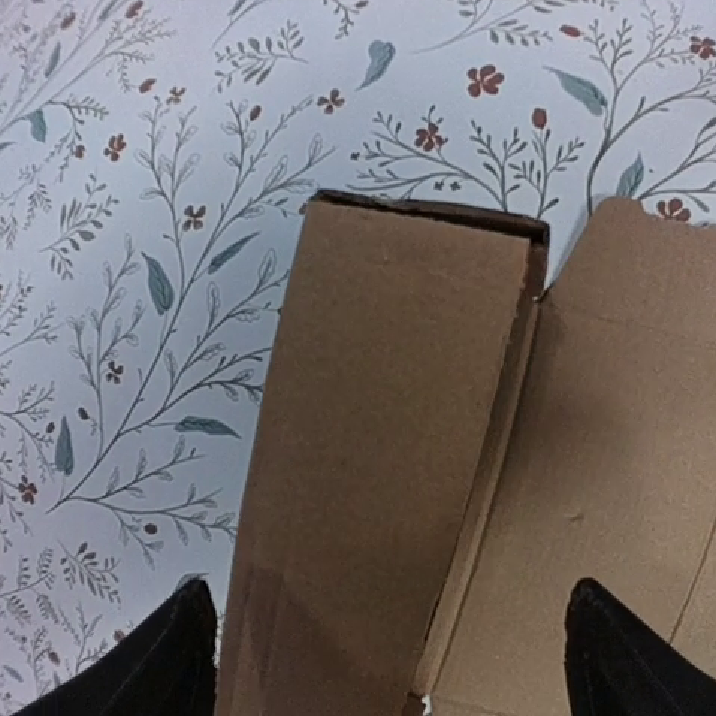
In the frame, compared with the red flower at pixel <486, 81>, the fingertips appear lower.
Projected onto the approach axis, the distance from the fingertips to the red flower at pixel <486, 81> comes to 6 in.
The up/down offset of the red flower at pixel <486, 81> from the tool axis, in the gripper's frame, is 4 in up.
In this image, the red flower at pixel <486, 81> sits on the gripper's right.
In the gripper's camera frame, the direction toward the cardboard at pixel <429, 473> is up.
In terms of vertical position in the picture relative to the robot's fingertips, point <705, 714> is further down.
